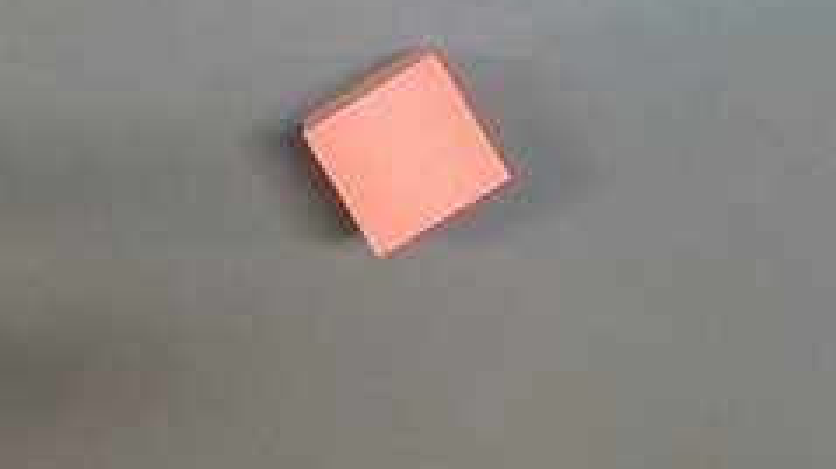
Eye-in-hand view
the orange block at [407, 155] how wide Approx. 0.063 m.
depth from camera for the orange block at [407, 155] Approx. 0.542 m.
